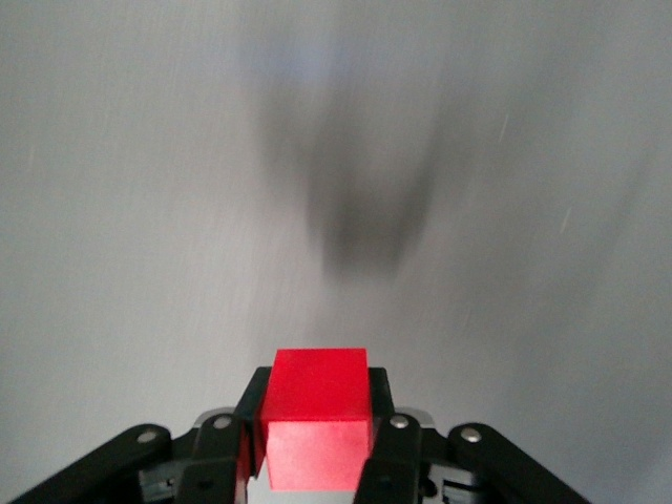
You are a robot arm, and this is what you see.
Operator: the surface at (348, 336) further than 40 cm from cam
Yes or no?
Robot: no
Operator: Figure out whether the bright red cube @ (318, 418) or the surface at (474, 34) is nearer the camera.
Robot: Should be the bright red cube @ (318, 418).
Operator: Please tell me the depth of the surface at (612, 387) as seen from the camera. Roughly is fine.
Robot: About 23 cm from the camera.
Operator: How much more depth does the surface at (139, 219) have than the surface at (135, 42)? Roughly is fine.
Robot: Depth difference is 3 cm.
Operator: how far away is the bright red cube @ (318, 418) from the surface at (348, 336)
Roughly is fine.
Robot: Somewhere around 10 cm.
